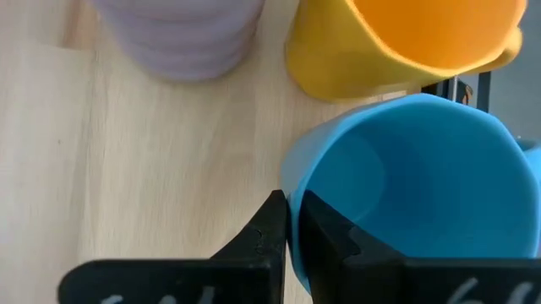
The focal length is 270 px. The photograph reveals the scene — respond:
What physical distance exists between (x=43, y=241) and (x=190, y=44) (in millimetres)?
200

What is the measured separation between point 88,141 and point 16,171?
5.4 cm

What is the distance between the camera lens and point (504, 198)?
4.12 inches

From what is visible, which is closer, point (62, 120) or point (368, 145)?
point (368, 145)

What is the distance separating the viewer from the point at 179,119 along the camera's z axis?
191 mm

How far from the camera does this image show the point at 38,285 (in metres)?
0.207

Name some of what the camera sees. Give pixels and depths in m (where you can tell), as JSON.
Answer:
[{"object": "blue mug", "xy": [414, 178], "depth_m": 0.132}, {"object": "orange mug", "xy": [406, 42]}]

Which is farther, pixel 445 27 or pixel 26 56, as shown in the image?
pixel 26 56

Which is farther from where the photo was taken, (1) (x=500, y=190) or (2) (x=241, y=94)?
(2) (x=241, y=94)

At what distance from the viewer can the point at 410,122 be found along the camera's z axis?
11.6 cm

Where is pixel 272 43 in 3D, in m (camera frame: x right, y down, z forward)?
(0.003, -0.084, 0.208)

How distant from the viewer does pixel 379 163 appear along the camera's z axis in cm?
14.5

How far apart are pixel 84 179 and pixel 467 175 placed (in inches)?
9.94

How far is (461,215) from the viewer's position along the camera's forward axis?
11.6 centimetres

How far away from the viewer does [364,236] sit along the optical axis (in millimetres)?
67

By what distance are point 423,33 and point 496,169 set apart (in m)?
0.088

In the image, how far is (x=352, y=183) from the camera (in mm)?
145

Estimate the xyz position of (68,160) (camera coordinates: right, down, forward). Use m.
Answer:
(-0.158, 0.005, 0.214)
